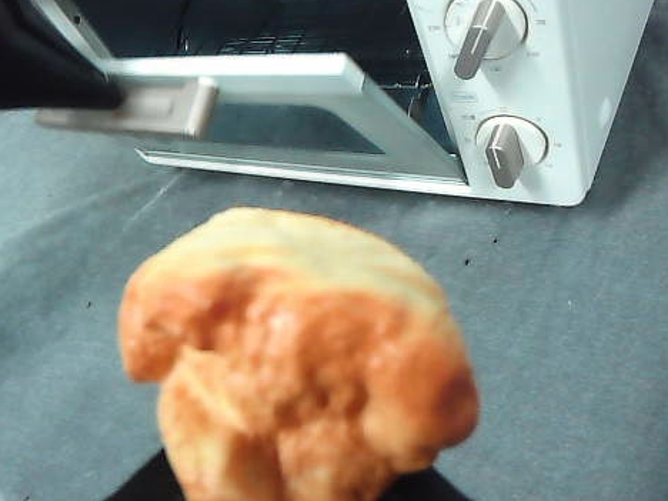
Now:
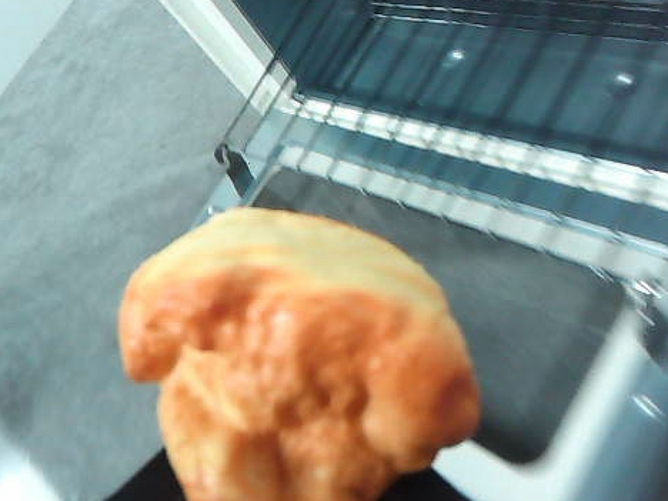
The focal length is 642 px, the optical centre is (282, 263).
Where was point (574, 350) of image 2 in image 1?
hidden
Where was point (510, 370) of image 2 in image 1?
hidden
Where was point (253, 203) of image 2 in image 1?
[132, 224]
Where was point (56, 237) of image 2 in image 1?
out of view
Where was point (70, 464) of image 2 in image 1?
out of view
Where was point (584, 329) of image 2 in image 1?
hidden
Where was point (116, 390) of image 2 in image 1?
[14, 384]
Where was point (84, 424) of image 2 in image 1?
out of view
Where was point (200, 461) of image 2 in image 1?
on the gripper
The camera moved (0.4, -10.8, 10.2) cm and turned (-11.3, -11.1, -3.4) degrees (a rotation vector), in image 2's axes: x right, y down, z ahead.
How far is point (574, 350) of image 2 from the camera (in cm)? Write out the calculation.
Same point in image 1: hidden, so can't triangulate
Depth ~ 29.9 cm
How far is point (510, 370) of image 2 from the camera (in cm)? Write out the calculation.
Same point in image 1: hidden, so can't triangulate
Depth ~ 31.0 cm
